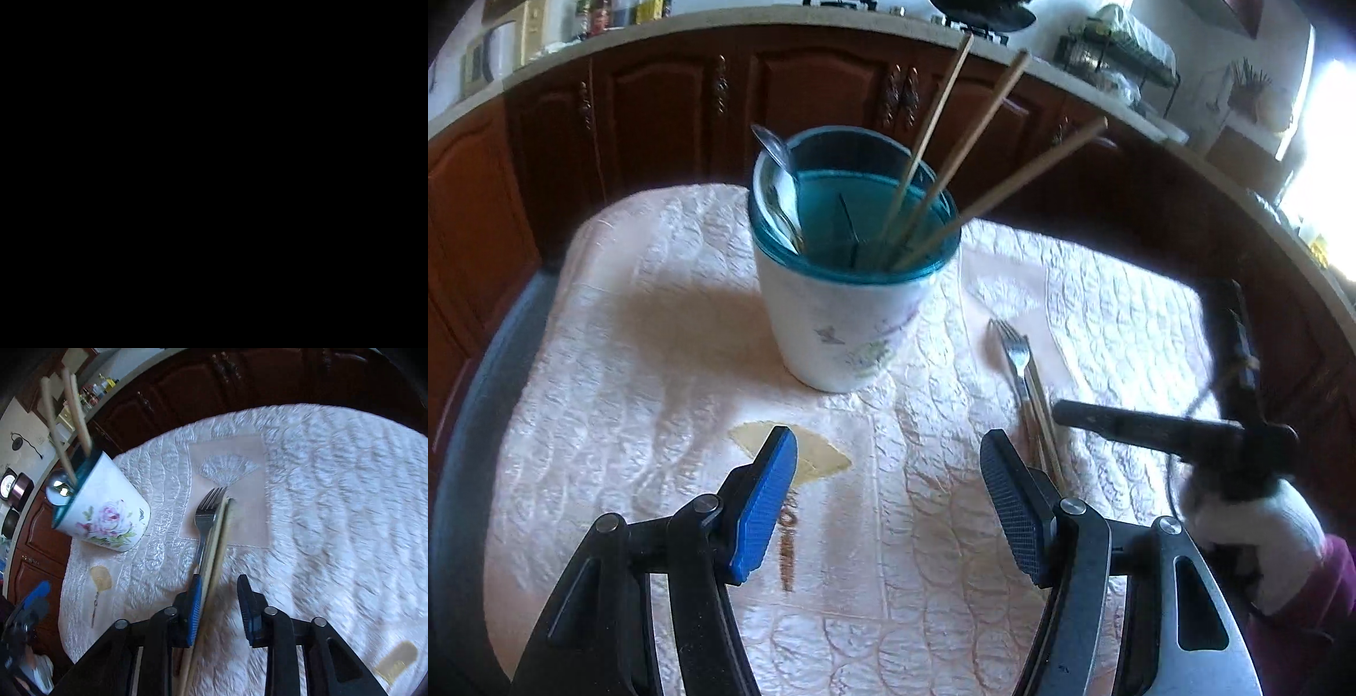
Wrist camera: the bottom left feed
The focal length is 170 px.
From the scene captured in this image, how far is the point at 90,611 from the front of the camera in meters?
0.191

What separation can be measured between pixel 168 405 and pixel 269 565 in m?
0.842

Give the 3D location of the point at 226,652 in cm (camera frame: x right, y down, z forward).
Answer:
(1.0, 9.4, 11.1)

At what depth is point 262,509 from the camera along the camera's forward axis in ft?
0.500

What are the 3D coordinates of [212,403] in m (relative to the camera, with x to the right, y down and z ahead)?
(-0.012, -0.608, 0.563)

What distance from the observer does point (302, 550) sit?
12.5 centimetres

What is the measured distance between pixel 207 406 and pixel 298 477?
27.84 inches

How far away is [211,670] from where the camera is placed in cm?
10.7

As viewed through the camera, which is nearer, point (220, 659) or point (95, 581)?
point (220, 659)

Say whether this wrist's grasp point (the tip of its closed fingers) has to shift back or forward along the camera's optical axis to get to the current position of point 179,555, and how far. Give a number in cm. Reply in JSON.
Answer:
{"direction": "forward", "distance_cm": 4.1}

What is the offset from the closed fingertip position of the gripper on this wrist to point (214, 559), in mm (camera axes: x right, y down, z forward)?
(-2, -17, 20)

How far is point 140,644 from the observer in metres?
0.063

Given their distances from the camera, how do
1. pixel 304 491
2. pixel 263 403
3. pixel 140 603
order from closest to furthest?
pixel 304 491 → pixel 140 603 → pixel 263 403

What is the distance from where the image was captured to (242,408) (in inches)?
22.33

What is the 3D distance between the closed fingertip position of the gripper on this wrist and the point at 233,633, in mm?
45

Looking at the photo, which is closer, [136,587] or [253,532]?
[253,532]

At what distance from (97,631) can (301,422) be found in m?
0.384

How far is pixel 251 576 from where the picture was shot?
0.133 metres

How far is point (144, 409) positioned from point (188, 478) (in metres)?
0.767

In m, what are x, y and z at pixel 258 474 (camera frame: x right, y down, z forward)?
(0.046, -0.068, 0.164)

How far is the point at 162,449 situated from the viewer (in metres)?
0.211

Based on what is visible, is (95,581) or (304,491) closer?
(304,491)

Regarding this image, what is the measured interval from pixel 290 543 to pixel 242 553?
0.043 meters

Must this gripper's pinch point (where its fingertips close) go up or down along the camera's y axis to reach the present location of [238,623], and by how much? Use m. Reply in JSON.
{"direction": "down", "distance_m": 0.033}

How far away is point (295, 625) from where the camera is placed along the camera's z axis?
2.65 inches

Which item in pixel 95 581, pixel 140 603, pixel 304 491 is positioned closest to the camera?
pixel 304 491

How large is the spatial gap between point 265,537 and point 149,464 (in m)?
0.206
